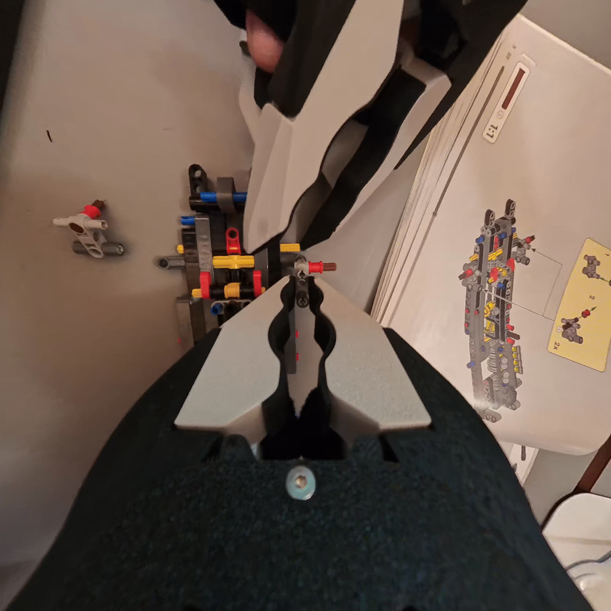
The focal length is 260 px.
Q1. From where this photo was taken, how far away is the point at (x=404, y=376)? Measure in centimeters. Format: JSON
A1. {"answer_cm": 7.6}

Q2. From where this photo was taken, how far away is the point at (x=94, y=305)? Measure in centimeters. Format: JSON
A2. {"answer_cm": 15.6}

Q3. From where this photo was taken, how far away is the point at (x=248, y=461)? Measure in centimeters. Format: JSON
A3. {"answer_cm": 5.6}

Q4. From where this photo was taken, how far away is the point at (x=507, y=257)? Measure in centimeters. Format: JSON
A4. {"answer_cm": 18.5}

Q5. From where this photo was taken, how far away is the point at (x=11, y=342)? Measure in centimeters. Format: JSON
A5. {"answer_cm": 15.3}

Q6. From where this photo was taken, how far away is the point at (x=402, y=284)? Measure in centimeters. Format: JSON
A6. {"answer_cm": 17.6}

